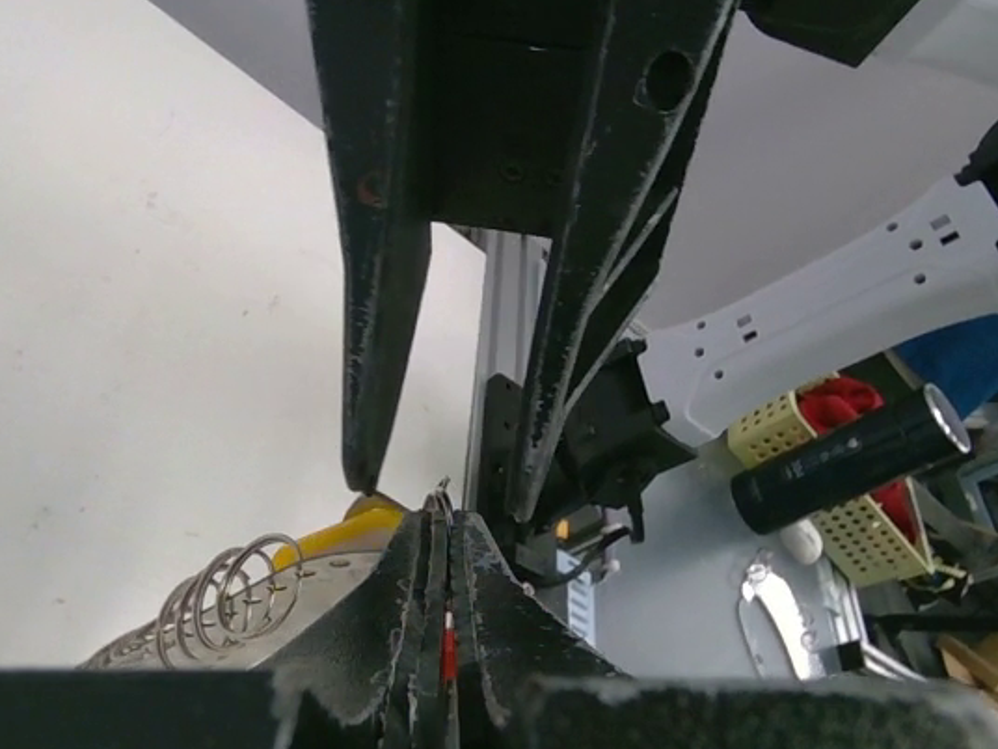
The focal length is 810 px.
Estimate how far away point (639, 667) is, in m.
0.60
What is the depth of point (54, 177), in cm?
45.3
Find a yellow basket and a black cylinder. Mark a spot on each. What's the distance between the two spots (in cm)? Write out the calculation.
Yellow basket: pixel (872, 552), depth ≈ 92.2 cm
Black cylinder: pixel (898, 440), depth ≈ 73.2 cm
Gap in the image plane ≈ 15.0 cm
Depth gap = 92.2 − 73.2 = 19.0 cm
Distance = √(gap in the image plane² + depth gap²) = √(15.0² + 19.0²) = 24.2 cm
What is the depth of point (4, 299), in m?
0.40
